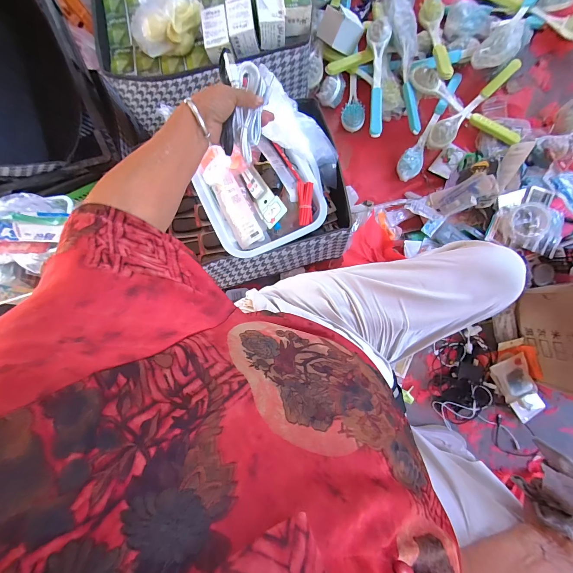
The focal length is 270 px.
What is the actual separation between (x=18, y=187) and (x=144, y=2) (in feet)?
1.660

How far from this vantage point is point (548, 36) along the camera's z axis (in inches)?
31.24

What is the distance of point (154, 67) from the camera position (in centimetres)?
58.5

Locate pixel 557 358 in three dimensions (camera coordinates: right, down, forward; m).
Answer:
(0.661, 0.175, 0.670)

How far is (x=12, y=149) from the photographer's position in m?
0.696

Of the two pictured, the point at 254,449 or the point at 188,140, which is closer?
the point at 254,449

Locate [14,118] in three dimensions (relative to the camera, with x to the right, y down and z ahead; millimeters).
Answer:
(-692, -426, 697)

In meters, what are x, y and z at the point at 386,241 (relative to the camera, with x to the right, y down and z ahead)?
(0.285, -0.129, 0.781)

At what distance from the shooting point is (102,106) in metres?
0.782

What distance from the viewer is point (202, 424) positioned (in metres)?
0.132

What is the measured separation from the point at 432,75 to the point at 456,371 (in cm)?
81.7

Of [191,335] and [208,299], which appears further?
[208,299]

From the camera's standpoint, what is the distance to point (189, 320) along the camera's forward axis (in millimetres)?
192

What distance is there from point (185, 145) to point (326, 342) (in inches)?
11.29

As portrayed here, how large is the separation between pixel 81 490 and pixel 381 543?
150 millimetres

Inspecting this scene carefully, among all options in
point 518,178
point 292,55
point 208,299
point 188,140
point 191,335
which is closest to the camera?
point 191,335

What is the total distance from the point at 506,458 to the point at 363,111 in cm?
108.0

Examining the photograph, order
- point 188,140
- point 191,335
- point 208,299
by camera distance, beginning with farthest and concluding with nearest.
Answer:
1. point 188,140
2. point 208,299
3. point 191,335

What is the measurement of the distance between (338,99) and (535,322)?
83.2cm

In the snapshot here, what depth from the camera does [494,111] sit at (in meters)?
0.792

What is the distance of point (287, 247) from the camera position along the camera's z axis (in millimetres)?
544

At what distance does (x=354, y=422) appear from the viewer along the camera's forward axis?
20.3 cm

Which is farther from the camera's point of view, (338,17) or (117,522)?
(338,17)
